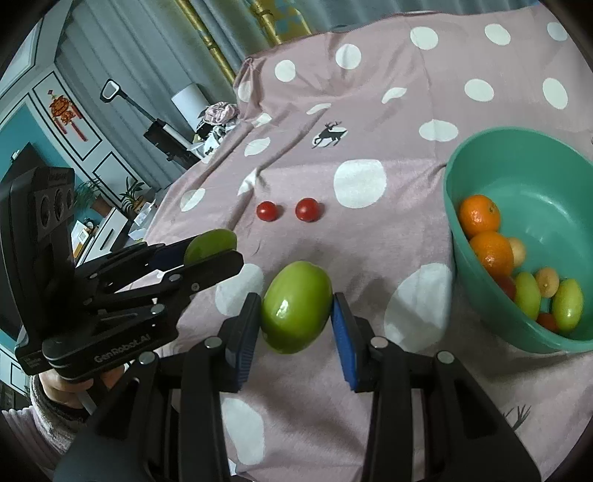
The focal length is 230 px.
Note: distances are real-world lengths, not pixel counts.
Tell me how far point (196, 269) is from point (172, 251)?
0.160ft

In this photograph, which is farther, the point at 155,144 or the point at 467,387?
the point at 155,144

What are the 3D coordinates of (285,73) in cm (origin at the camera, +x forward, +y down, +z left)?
(51.0, -47.4, 3.7)

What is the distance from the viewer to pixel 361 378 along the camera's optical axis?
64 mm

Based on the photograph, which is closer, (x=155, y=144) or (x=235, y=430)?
(x=235, y=430)

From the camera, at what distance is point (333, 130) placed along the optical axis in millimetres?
398

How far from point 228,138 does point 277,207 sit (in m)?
0.384

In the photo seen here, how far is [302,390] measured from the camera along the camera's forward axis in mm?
154

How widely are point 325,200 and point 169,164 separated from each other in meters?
1.962

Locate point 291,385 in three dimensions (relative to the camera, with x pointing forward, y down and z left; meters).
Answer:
(0.162, 0.118, 0.005)

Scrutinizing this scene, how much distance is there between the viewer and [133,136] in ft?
4.906

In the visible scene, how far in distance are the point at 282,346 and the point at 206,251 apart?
0.081 m

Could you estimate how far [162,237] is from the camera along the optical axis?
0.432m

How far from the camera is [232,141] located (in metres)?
0.554

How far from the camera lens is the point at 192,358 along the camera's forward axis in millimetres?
65

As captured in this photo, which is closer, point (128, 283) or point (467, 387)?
point (467, 387)

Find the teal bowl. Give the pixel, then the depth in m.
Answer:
[482,156], 0.150 m

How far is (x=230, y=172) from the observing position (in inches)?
18.31
